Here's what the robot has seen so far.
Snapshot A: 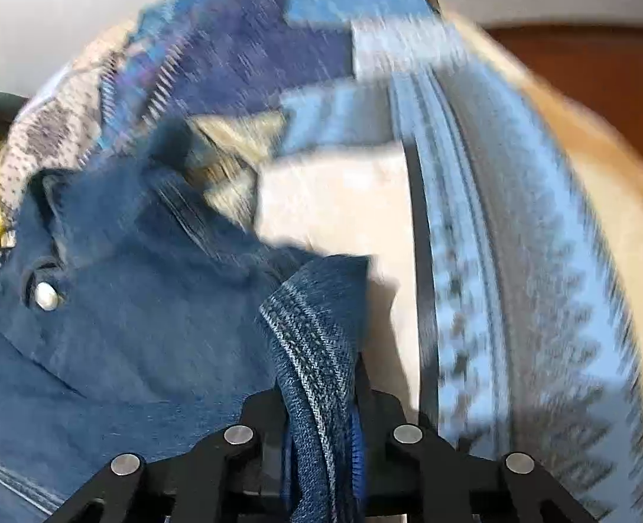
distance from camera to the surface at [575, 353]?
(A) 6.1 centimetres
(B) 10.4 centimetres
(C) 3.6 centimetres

B

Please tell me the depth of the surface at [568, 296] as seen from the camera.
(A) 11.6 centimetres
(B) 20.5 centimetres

A

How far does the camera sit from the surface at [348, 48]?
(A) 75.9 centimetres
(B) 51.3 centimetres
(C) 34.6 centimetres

C

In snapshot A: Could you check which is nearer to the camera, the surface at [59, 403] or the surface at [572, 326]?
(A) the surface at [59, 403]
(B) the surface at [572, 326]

B

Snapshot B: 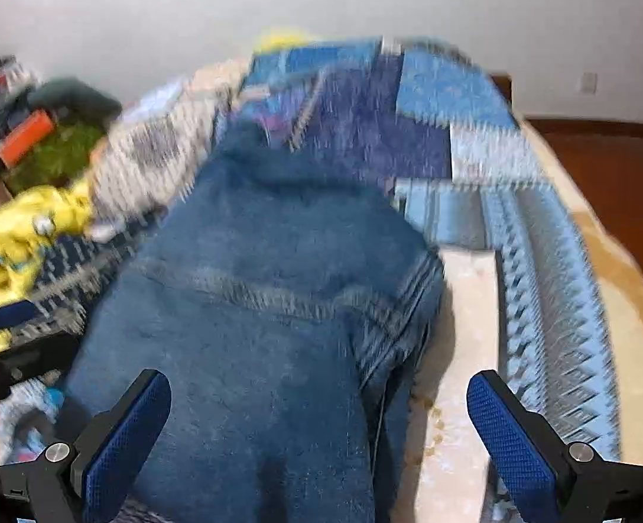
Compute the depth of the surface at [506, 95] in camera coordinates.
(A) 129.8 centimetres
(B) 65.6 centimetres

B

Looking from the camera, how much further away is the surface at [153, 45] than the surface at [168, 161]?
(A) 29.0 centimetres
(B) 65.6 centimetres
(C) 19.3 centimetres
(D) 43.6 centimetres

B

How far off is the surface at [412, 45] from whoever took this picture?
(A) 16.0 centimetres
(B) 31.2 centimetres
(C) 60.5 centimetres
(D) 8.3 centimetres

C

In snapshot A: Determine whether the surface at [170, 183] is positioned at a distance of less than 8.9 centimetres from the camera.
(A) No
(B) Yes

A

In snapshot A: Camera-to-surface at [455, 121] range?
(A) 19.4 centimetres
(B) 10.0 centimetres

A

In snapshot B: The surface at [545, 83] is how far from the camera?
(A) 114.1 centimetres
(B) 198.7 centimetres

A

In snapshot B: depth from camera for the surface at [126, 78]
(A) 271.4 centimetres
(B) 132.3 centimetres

B

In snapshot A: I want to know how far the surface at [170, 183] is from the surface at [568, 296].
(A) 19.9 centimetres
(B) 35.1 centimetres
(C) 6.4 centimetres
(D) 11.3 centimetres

A

